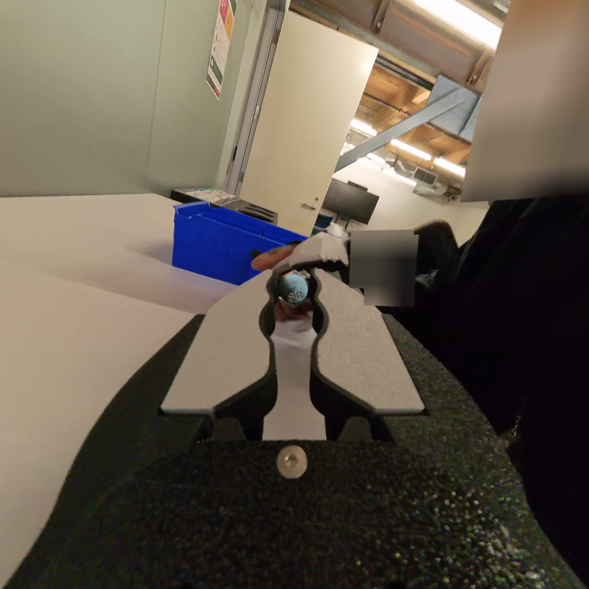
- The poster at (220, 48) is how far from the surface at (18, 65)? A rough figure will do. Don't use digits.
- One hundred sixteen centimetres.
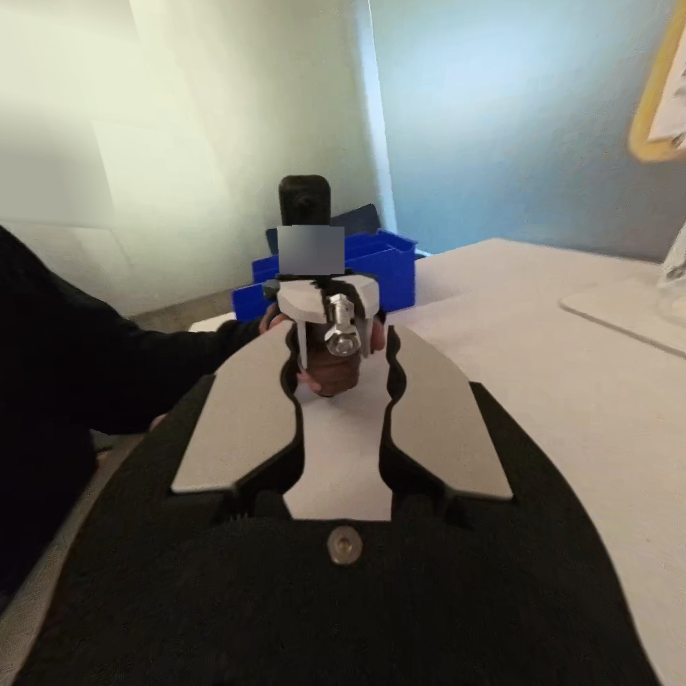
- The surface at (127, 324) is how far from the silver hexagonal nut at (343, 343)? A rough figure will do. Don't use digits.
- Thirty-five centimetres.
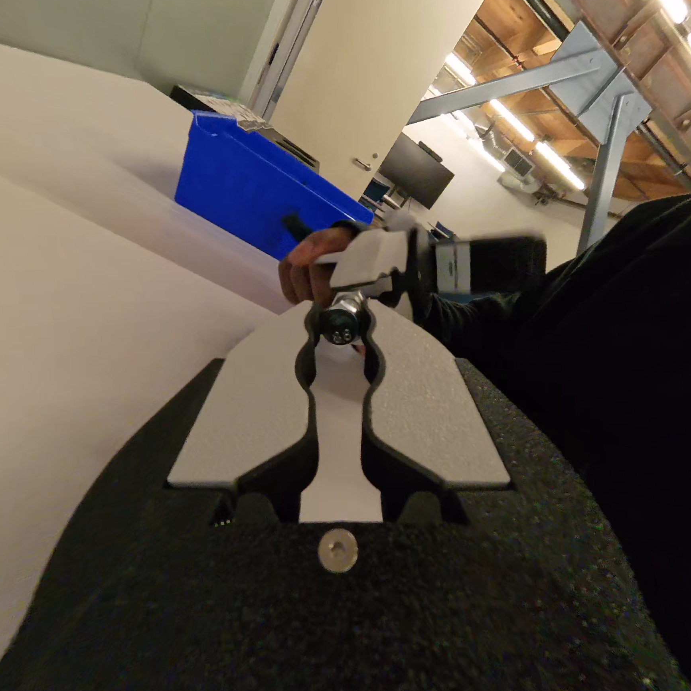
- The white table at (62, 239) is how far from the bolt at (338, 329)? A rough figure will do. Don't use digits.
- Twenty-three centimetres.
